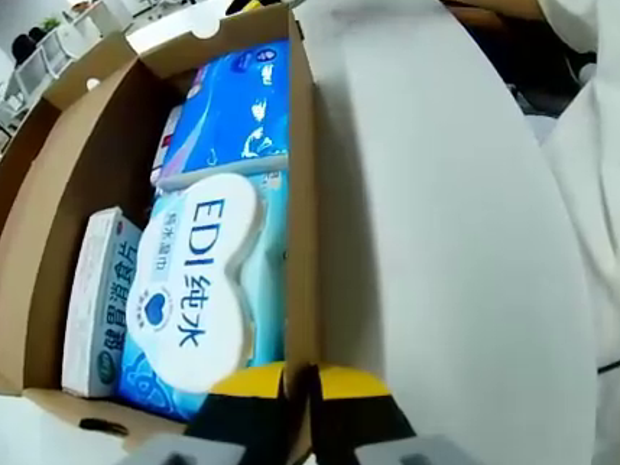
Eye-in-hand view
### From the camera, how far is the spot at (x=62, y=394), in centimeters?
Approximately 10.8 cm.

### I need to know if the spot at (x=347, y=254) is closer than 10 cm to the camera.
No

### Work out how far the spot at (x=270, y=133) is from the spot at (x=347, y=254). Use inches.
Close to 3.5 in.

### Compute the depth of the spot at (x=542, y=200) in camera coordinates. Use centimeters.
Depth: 17.4 cm.

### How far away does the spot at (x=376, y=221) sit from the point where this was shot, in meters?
Around 0.197 m.

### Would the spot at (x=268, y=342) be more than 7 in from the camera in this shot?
No

